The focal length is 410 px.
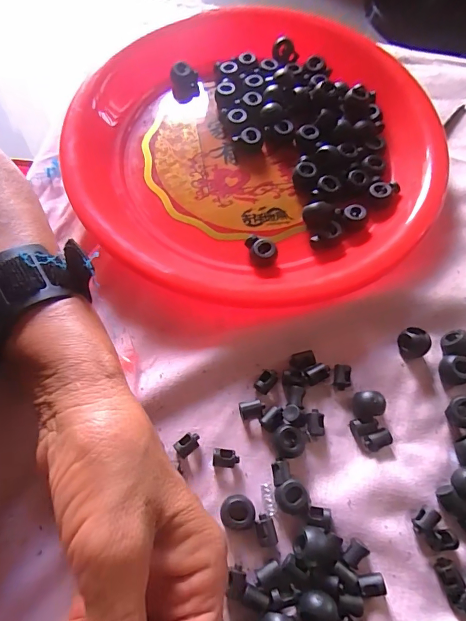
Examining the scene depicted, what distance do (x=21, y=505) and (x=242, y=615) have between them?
0.127 m

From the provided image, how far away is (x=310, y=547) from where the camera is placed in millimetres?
202

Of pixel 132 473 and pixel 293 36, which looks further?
pixel 293 36

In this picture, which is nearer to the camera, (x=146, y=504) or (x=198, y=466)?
(x=146, y=504)

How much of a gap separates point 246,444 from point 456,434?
4.71 inches

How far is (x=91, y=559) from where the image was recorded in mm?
131

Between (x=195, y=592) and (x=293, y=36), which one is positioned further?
(x=293, y=36)

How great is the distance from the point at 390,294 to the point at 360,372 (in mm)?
52

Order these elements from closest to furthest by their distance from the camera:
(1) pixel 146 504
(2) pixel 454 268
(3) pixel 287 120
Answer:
(1) pixel 146 504, (2) pixel 454 268, (3) pixel 287 120

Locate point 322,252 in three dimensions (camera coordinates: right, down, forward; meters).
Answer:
(0.059, -0.039, 0.280)

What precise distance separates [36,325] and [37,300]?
0.044 feet

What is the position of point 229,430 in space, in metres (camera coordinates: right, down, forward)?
(-0.003, 0.070, 0.235)

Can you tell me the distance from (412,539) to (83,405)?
18.2 centimetres

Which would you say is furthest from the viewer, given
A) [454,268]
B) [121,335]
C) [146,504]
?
[454,268]

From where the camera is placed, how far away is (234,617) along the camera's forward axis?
7.83 inches

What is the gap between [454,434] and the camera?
0.239 m

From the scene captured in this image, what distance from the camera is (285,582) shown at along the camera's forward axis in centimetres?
20.1

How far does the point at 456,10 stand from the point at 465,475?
4.764 feet

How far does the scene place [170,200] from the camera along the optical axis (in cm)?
29.1

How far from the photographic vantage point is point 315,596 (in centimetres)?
19.4

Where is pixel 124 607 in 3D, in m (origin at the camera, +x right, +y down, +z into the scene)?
(-0.037, 0.100, 0.131)

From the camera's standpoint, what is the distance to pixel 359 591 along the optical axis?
20.1 cm

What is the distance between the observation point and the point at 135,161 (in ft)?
0.997
